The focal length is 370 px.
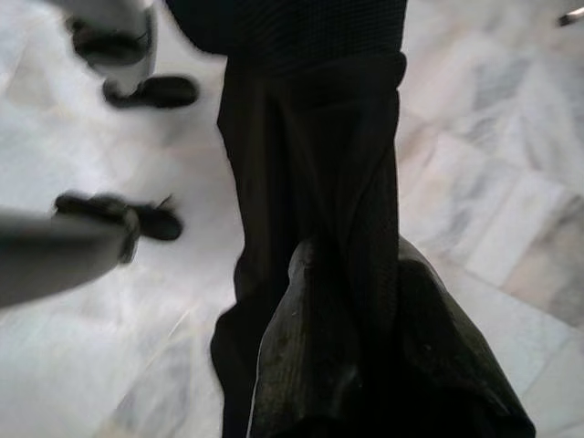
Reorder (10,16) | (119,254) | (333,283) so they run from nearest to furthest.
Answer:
1. (333,283)
2. (119,254)
3. (10,16)

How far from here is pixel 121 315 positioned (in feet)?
2.427

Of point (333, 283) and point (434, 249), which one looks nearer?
point (333, 283)

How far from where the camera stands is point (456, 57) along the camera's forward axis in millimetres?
887

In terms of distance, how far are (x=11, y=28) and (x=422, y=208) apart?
3.035ft

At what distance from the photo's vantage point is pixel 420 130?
87.4 cm

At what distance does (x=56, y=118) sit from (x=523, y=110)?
1.060 metres

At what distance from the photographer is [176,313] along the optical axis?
75.7cm

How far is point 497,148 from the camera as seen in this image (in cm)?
91.2

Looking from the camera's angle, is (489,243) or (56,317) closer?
(56,317)

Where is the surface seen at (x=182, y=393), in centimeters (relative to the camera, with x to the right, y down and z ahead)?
(-23.5, 37.9, 76.8)

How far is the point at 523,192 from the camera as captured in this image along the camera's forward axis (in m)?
0.927

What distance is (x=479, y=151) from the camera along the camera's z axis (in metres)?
0.903

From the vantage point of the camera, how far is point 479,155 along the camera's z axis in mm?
903

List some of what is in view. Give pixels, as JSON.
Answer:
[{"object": "hanging cloth", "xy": [310, 183]}]

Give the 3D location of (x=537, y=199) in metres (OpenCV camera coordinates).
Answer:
(0.622, -0.037, 0.936)

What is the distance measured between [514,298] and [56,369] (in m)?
1.058

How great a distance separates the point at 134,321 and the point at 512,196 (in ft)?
3.051
